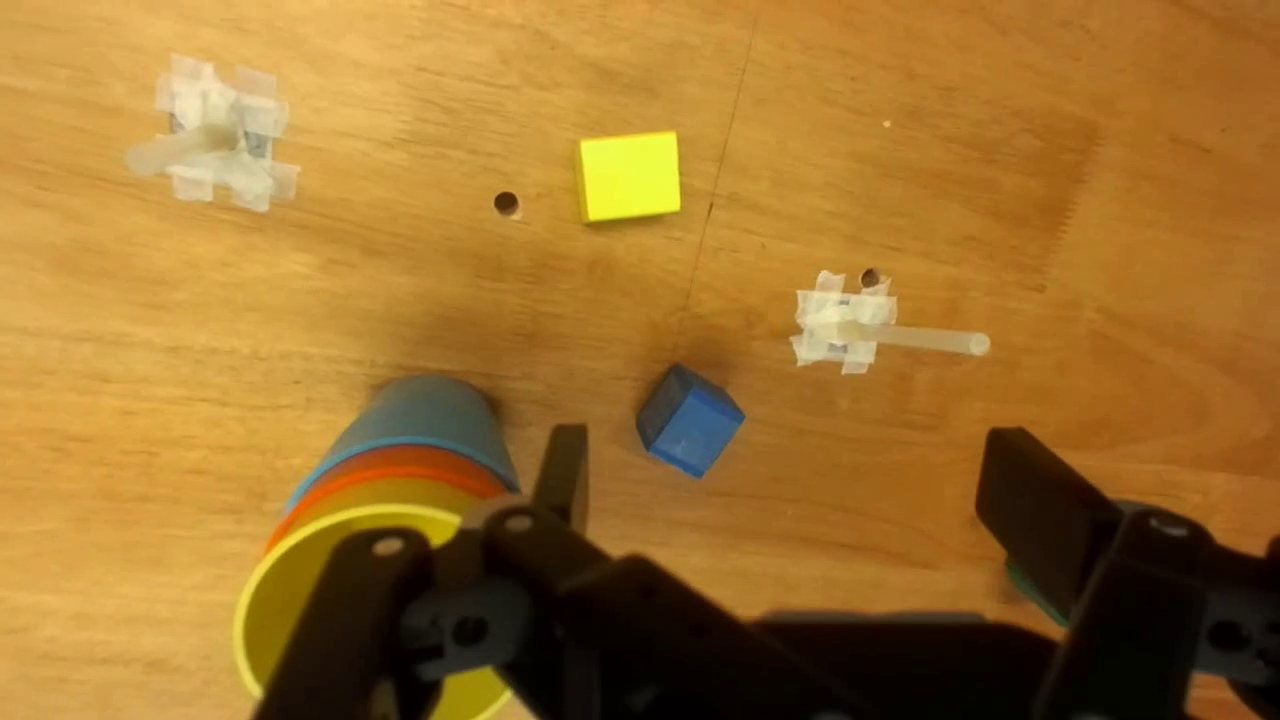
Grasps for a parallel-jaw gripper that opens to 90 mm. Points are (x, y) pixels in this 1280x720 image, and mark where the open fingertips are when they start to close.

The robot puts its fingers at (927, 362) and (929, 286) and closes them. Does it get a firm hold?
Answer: Yes

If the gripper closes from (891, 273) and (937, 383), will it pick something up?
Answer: Yes

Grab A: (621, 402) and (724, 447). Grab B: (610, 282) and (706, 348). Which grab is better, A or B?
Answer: A

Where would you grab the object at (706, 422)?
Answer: [[619, 369], [741, 450]]

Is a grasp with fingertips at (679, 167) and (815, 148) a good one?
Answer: No

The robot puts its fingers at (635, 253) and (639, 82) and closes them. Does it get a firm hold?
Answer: Yes

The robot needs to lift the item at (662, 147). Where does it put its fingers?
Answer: [[548, 176], [691, 168]]

